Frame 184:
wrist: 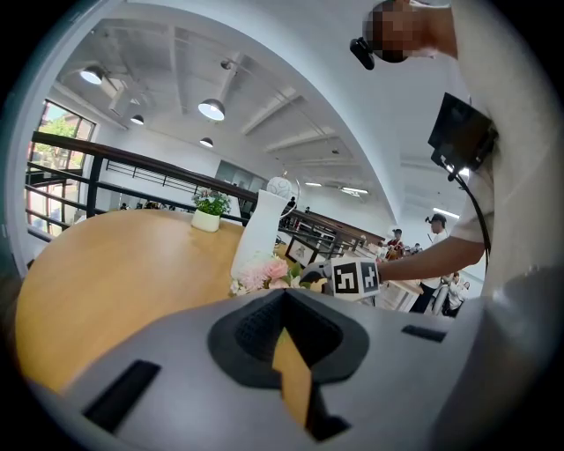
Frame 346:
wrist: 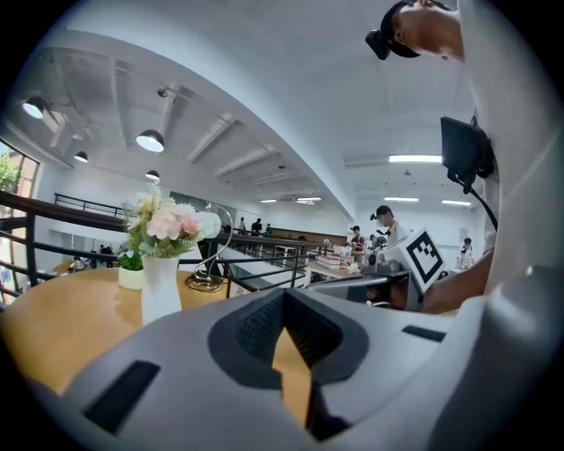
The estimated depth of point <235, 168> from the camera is 4.62 m.
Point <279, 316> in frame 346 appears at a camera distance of 0.09 m.
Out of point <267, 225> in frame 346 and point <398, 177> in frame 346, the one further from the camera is point <267, 225> in frame 346.
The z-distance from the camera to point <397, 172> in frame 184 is 2.59 m.
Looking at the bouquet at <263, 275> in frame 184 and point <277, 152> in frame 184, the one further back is point <277, 152> in frame 184.
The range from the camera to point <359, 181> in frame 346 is 4.10 m.
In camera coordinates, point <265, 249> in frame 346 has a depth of 4.13 m.
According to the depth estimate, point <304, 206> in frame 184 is 6.17 m from the camera.
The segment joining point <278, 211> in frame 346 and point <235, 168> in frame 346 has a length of 2.76 m.
